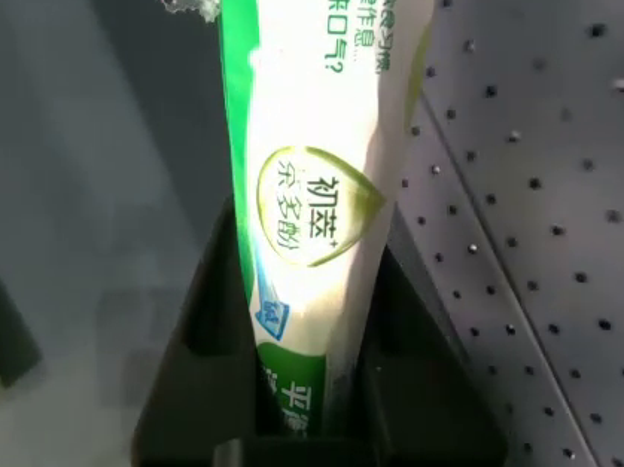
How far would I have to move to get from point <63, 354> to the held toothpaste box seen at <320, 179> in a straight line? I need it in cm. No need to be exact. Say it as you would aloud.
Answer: Nineteen centimetres.
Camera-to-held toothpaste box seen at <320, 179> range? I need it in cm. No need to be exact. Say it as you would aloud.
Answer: Six centimetres.
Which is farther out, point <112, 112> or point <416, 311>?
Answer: Point <112, 112>.
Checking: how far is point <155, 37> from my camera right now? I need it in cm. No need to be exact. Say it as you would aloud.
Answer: Twenty-five centimetres.
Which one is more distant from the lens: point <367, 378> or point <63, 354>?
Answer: Point <63, 354>.
